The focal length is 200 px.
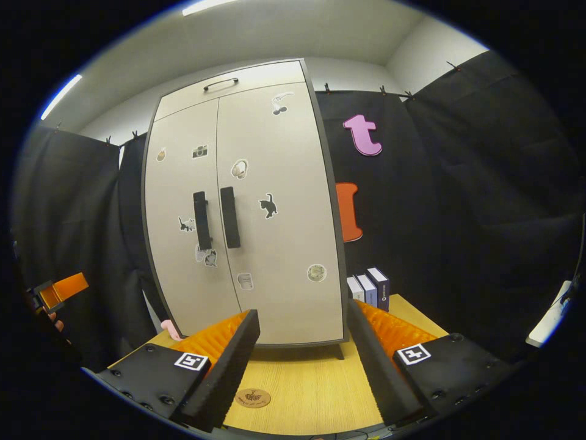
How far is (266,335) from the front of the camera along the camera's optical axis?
0.478m

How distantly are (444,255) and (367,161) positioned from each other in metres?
0.820

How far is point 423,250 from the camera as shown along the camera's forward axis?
3.205 ft

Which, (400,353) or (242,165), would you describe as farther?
(242,165)

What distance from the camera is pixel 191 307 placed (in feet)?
1.569

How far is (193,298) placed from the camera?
47.8cm

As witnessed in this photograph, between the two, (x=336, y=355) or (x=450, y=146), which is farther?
(x=450, y=146)

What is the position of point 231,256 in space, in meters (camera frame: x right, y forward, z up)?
(-0.159, 0.473, -0.106)

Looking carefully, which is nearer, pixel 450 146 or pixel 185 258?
pixel 185 258

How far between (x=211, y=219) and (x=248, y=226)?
10.3 cm

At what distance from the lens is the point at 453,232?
0.862m

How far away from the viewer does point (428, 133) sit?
0.915 meters

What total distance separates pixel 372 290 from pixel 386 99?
1369 mm

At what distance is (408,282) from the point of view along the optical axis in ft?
3.250

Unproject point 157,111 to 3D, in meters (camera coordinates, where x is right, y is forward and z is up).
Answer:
(-0.502, 0.481, 0.458)

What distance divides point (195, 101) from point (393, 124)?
1.133m

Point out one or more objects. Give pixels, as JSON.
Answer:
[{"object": "round wooden coaster", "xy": [253, 398]}, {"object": "table", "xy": [307, 379]}]

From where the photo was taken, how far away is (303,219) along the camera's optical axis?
1.539 ft
